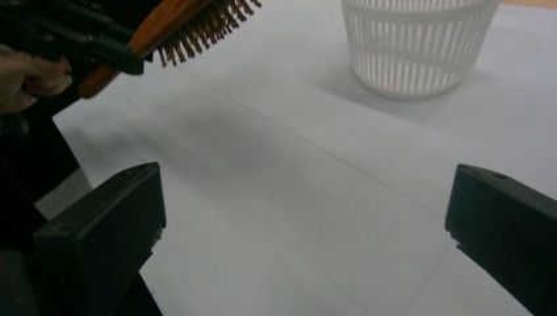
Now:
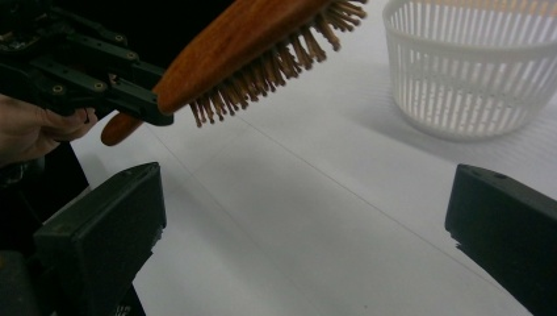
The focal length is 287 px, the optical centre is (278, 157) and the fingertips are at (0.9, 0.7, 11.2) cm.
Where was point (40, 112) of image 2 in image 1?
[28, 60]
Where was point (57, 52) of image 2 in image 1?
[44, 12]
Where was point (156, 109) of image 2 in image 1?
[131, 57]
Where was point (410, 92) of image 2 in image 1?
[363, 58]
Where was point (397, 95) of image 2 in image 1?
[354, 63]
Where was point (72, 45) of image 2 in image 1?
[57, 8]
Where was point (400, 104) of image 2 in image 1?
[355, 70]
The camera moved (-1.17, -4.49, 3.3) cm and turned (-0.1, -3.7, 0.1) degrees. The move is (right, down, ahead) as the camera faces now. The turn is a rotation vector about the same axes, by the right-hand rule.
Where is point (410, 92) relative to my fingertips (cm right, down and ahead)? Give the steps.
Same point in image 1: (363, 58)
Lens distortion: small
Without the rotation = (363, 58) rotated by (0.1, 3.7, -0.1) degrees = (383, 55)
Disparity in y = 55 − 92 = -37 px
Pixels from centre = 55 − 157 = -102 px
Depth = (focal length × move down − pixels from centre × move ahead) / disparity = (287 × (-4.49) − (-102) × 3.3) / (-37) = (-1288.63 − (-336.6)) / (-37) = -952.03 / (-37) = 25.7 cm
Right of the camera = (x − centre x) × depth / focal length = (410 − 278) × 25.7 / 287 = 11.8 cm
Down from the camera = (y − centre y) × depth / focal length = (92 − 157) × 25.7 / 287 = -5.8 cm
From the fingertips = (right, down, depth) − fingertips = (11.8, -5.8, 25.7) − (0.9, 0.7, 11.2) = (10.9, -6.5, 14.5) cm
Is that point where the fingertips would close? no
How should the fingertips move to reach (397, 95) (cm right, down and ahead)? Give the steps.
Same point in image 1: (354, 63)
Lens distortion: small
Without the rotation = (354, 63) rotated by (0.1, 3.7, -0.1) degrees = (374, 60)
Disparity in y = 60 − 95 = -35 px
Pixels from centre = 60 − 157 = -97 px
Depth = (focal length × move down − pixels from centre × move ahead) / disparity = (287 × (-4.49) − (-97) × 3.3) / (-35) = (-1288.63 − (-320.1)) / (-35) = -968.53 / (-35) = 27.7 cm
Right of the camera = (x − centre x) × depth / focal length = (397 − 278) × 27.7 / 287 = 11.5 cm
Down from the camera = (y − centre y) × depth / focal length = (95 − 157) × 27.7 / 287 = -6.0 cm
From the fingertips = (right, down, depth) − fingertips = (11.5, -6.0, 27.7) − (0.9, 0.7, 11.2) = (10.6, -6.7, 16.5) cm
Is that point where the fingertips would close? no
